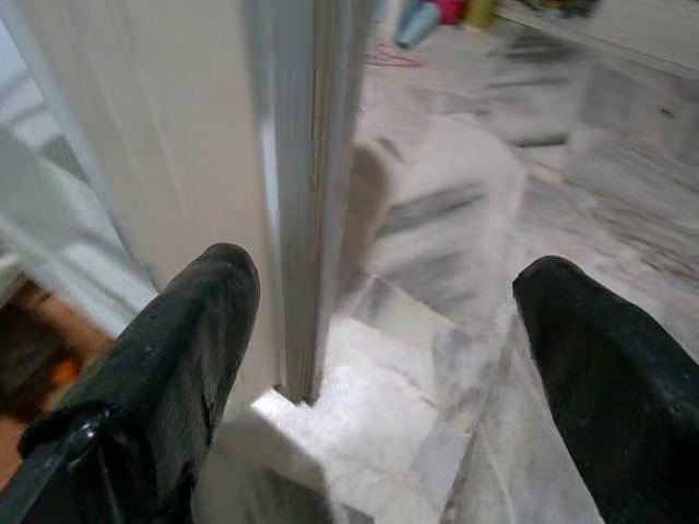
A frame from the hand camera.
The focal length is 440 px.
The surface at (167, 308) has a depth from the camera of 6.8 centimetres.
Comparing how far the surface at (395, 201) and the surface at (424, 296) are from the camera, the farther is the surface at (395, 201).
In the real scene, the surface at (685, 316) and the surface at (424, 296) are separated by 59.7 centimetres, point to point.
